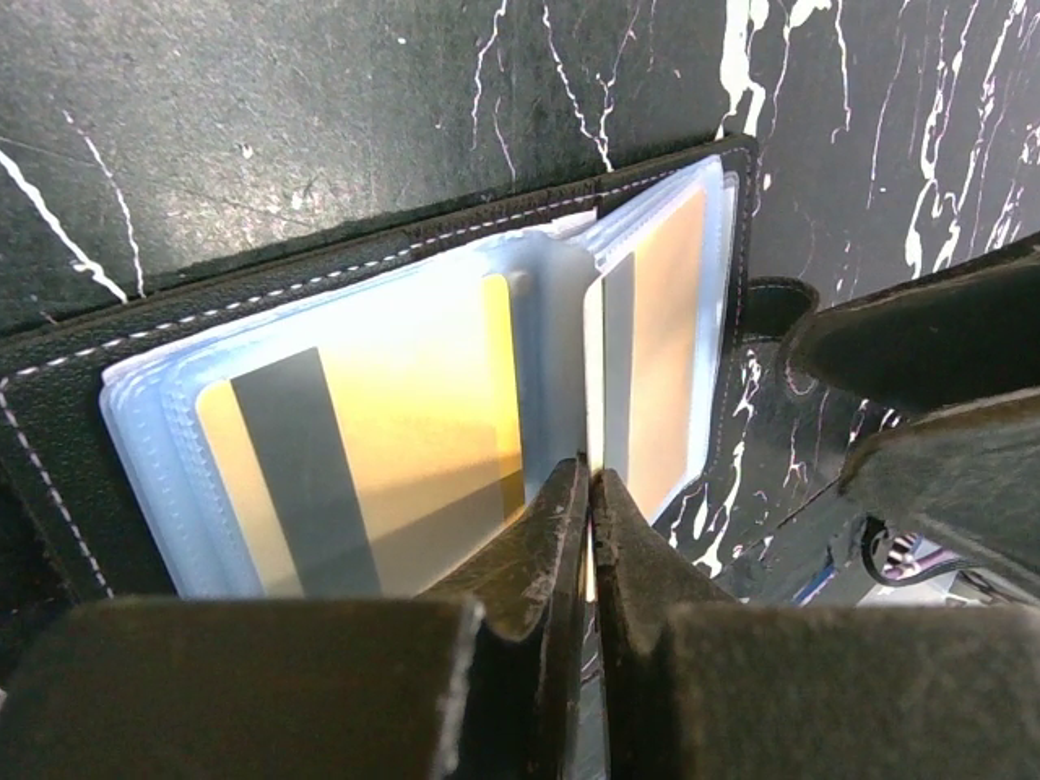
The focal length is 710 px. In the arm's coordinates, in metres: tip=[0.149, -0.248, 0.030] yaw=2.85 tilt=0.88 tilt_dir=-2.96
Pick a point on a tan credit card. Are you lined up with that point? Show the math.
Tan credit card: at (364, 431)
Where the gripper would land if lowered vertically: (531, 449)
Offset right in the image: about -0.043 m
Offset up in the image: about 0.029 m
Image right, in the arm's axes = (cos(yaw), sin(yaw)) = (cos(2.85), sin(2.85)) = (-0.958, 0.287)
Image up, in the arm's axes = (-sin(yaw), cos(yaw)) = (-0.287, -0.958)
Move = offset right * image right + offset up * image up = -0.043 * (-0.958, 0.287) + 0.029 * (-0.287, -0.958) = (0.033, -0.040) m
Goal = tip + move = (0.149, -0.248) + (0.033, -0.040) = (0.182, -0.288) m
Distance to move = sqrt(0.033^2 + (-0.040)^2) = 0.052 m
Lined up (within 0.02 m)? 0.052 >= 0.02, so no
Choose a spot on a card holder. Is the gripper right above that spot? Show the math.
Card holder: at (34, 377)
Where the gripper would land if lowered vertically: (531, 449)
Offset right in the image: about -0.080 m
Offset up in the image: about 0.051 m
Image right, in the arm's axes = (cos(yaw), sin(yaw)) = (cos(2.85), sin(2.85)) = (-0.958, 0.287)
Image up, in the arm's axes = (-sin(yaw), cos(yaw)) = (-0.287, -0.958)
Move = offset right * image right + offset up * image up = -0.080 * (-0.958, 0.287) + 0.051 * (-0.287, -0.958) = (0.062, -0.072) m
Goal = tip + move = (0.149, -0.248) + (0.062, -0.072) = (0.211, -0.320) m
Distance to move = sqrt(0.062^2 + (-0.072)^2) = 0.095 m
Lined up (within 0.02 m)? 0.095 >= 0.02, so no
